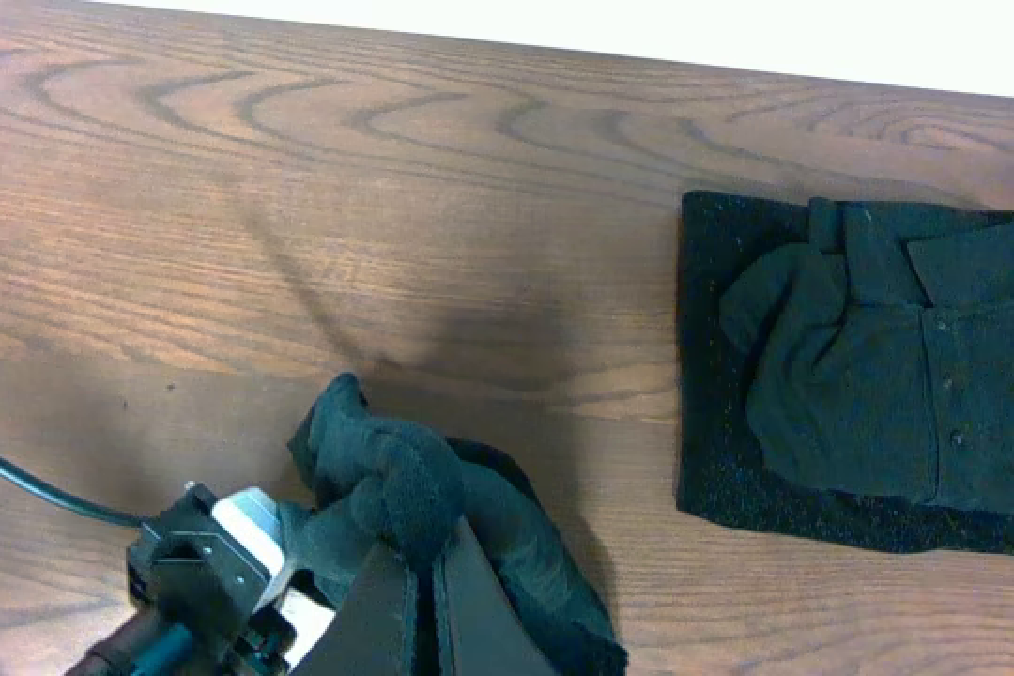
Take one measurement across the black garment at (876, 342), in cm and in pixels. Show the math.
Real size ~ 21.5 cm
Opposite edges: (876, 203), (876, 494)
Size in the image = 494 - 203 = 291 px
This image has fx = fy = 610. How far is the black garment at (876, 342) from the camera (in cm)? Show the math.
Depth = focal length * real size / size in the image = 610 * 21.5 / 291 = 45.1 cm
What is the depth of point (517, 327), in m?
0.508
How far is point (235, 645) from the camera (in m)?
0.292
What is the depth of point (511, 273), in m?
0.521
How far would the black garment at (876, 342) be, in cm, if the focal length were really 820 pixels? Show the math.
Depth = focal length * real size / size in the image = 820 * 21.5 / 291 = 60.6 cm
